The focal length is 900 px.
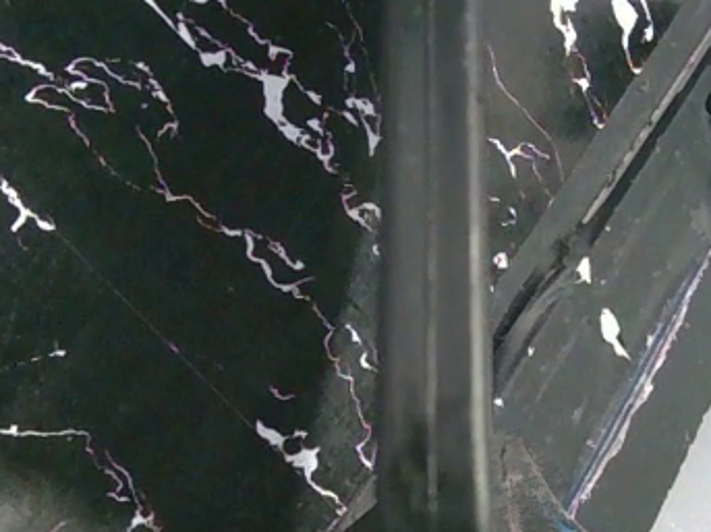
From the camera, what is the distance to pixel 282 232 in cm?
27.8

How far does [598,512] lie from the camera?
0.37 meters

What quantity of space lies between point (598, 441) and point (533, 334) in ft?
0.20

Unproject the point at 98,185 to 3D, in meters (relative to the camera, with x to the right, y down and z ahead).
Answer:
(-0.065, -0.020, 0.245)

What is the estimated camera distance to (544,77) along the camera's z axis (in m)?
0.35

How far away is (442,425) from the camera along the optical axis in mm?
68

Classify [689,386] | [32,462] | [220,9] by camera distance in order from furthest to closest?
[689,386] → [220,9] → [32,462]

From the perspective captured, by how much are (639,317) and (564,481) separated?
0.09 metres

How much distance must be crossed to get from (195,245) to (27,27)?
0.07 metres

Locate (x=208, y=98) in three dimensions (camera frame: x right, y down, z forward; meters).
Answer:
(-0.040, -0.047, 0.265)

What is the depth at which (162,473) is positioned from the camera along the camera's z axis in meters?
0.25

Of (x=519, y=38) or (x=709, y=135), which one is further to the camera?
(x=709, y=135)

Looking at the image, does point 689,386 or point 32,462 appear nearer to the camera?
point 32,462

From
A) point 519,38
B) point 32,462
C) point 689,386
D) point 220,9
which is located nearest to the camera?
point 32,462

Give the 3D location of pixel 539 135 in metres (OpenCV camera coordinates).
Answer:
(0.074, -0.051, 0.353)

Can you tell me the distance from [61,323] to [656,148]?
0.916 ft

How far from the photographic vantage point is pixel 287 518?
275 mm

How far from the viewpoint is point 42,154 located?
23.7cm

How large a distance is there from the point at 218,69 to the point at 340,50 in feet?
0.15

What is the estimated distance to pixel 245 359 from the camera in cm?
26.9

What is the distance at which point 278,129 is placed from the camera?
10.99 inches

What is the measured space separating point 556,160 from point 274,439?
0.17m

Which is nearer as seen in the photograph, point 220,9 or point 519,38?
point 220,9
